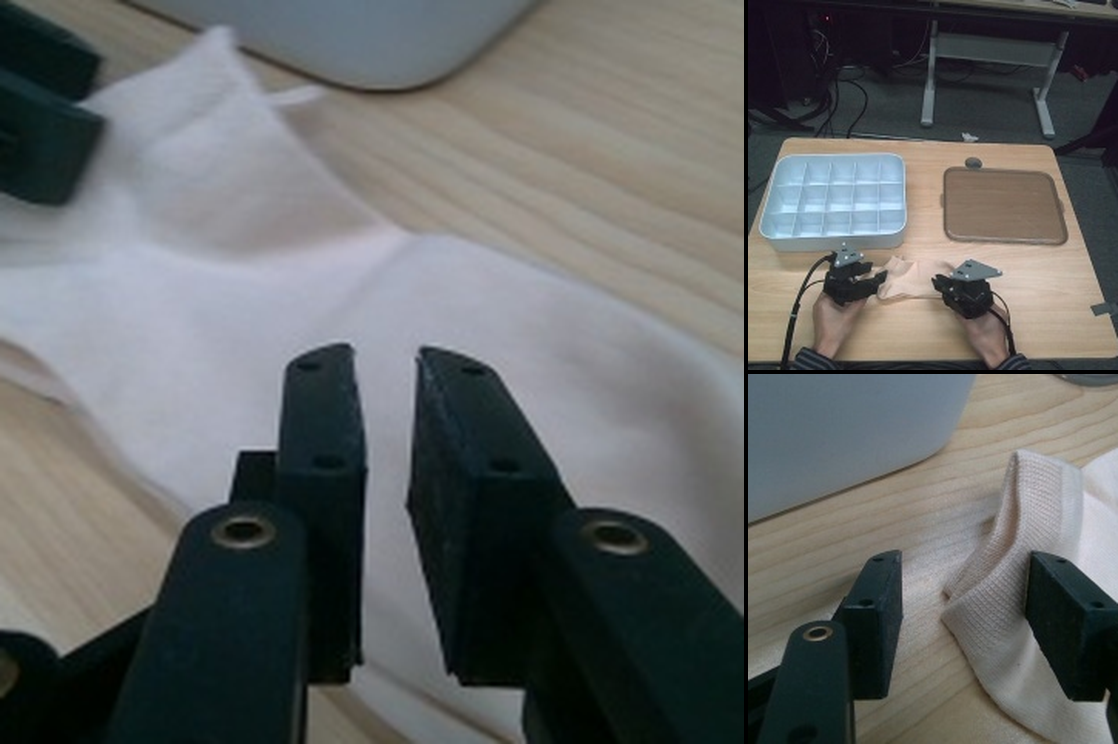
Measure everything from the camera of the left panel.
Measure how far the spot at pixel x=280, y=524 and the spot at pixel x=677, y=98 are from each other. Use centimeters. Round it. Number only. 19
Tell me how far into the scene the spot at pixel x=237, y=642 sits, measured from the camera. Use centimeters. Round it. Number only. 6
Could you estimate how far the spot at pixel x=595, y=620 is from the camera? Use centimeters. Round it. Number only. 6
I'd like the distance from the camera to the sock seen at x=280, y=298. Use centimeters. Round it. Number only. 17
Please report the distance between the lens and the spot at pixel x=677, y=98. Use centimeters. Round it. Number only. 21
